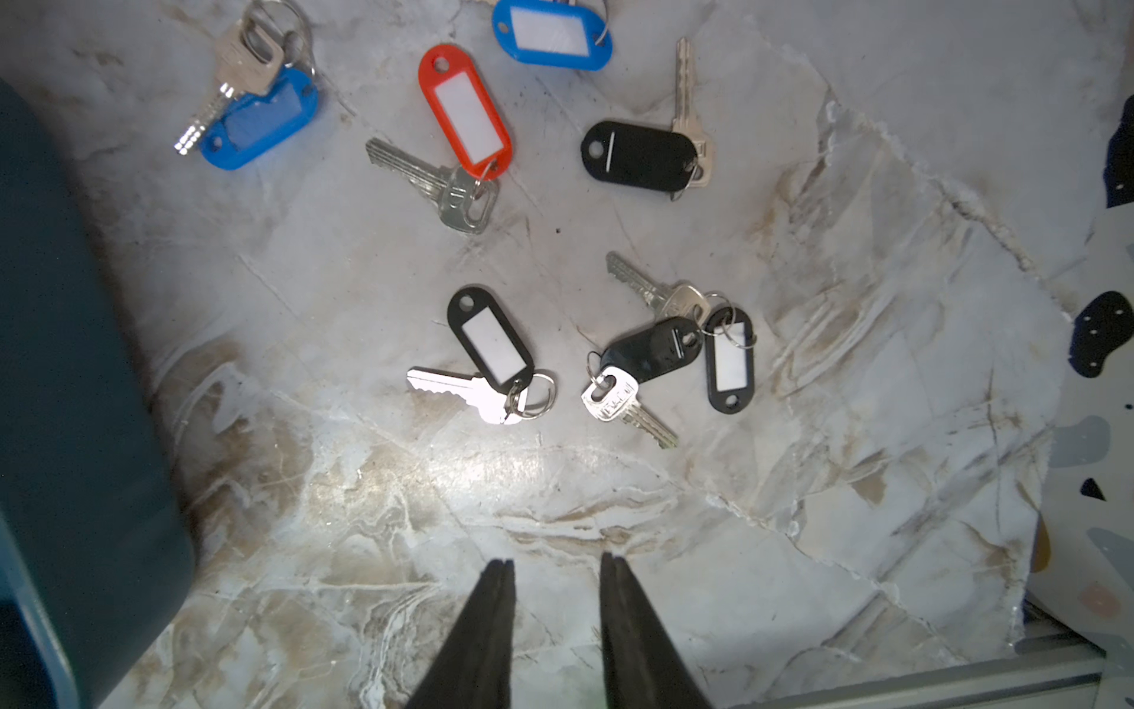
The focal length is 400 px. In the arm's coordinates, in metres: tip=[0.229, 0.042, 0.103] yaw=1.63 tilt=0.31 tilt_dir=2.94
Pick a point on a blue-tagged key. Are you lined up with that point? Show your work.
Blue-tagged key: pixel (549, 33)
Where the gripper would land: (545, 435)
Error right in the picture ≈ 0.001 m
Error up in the picture ≈ 0.149 m
Picture right, in the arm's axes = (cos(yaw), sin(yaw)) = (cos(1.63), sin(1.63)) = (-0.059, 0.998)
Picture up, in the arm's axes = (-sin(yaw), cos(yaw)) = (-0.998, -0.059)
Move = error right × picture right + error up × picture up = 0.001 × (-0.059, 0.998) + 0.149 × (-0.998, -0.059) = (-0.149, -0.008) m
New position = tip + move = (0.229, 0.042) + (-0.149, -0.008) = (0.080, 0.034) m
Distance to move = √((-0.149)² + (-0.008)²) = 0.149 m
Lined up (within 0.02 m)? 0.149 ≥ 0.02, so no
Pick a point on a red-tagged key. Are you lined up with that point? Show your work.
Red-tagged key: pixel (455, 92)
Where the gripper would land: (545, 435)
Error right in the picture ≈ -0.035 m
Error up in the picture ≈ 0.132 m
Picture right, in the arm's axes = (cos(yaw), sin(yaw)) = (cos(1.63), sin(1.63)) = (-0.059, 0.998)
Picture up, in the arm's axes = (-sin(yaw), cos(yaw)) = (-0.998, -0.059)
Move = error right × picture right + error up × picture up = -0.035 × (-0.059, 0.998) + 0.132 × (-0.998, -0.059) = (-0.130, -0.043) m
New position = tip + move = (0.229, 0.042) + (-0.130, -0.043) = (0.099, -0.001) m
Distance to move = √((-0.130)² + (-0.043)²) = 0.137 m
Lined up (within 0.02 m)? 0.137 ≥ 0.02, so no
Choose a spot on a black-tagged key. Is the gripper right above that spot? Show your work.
Black-tagged key: pixel (635, 156)
Where the gripper would land: (545, 435)
Error right in the picture ≈ 0.037 m
Error up in the picture ≈ 0.113 m
Picture right, in the arm's axes = (cos(yaw), sin(yaw)) = (cos(1.63), sin(1.63)) = (-0.059, 0.998)
Picture up, in the arm's axes = (-sin(yaw), cos(yaw)) = (-0.998, -0.059)
Move = error right × picture right + error up × picture up = 0.037 × (-0.059, 0.998) + 0.113 × (-0.998, -0.059) = (-0.115, 0.030) m
New position = tip + move = (0.229, 0.042) + (-0.115, 0.030) = (0.114, 0.072) m
Distance to move = √((-0.115)² + 0.030²) = 0.119 m
Lined up (within 0.02 m)? 0.119 ≥ 0.02, so no
